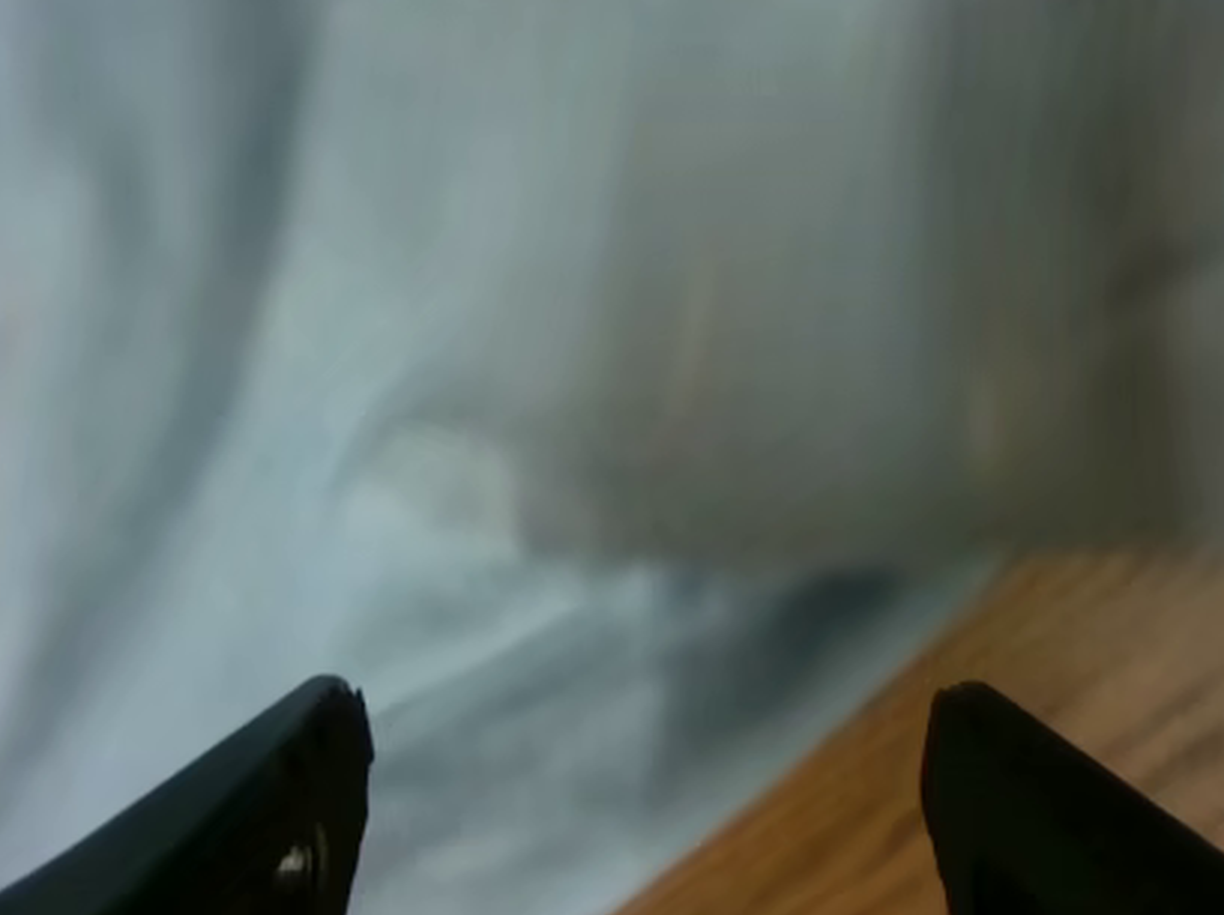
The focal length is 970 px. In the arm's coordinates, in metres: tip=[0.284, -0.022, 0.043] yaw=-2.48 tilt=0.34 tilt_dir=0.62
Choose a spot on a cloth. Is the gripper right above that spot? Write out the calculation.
Cloth: at (435, 258)
Going straight down, the gripper lands at: (770, 474)
Error right in the picture ~ -0.053 m
Error up in the picture ~ 0.026 m
Picture right, in the arm's axes = (cos(yaw), sin(yaw)) = (cos(-2.48), sin(-2.48)) = (-0.789, -0.614)
Picture up, in the arm's axes = (-sin(yaw), cos(yaw)) = (0.614, -0.789)
Move = error right * picture right + error up * picture up = -0.053 * (-0.789, -0.614) + 0.026 * (0.614, -0.789) = (0.058, 0.012) m
New position = tip + move = (0.284, -0.022) + (0.058, 0.012) = (0.342, -0.010) m
Length of the move = sqrt(0.058**2 + 0.012**2) = 0.059 m
Lined up (within 0.02 m)? 0.059 >= 0.02, so no
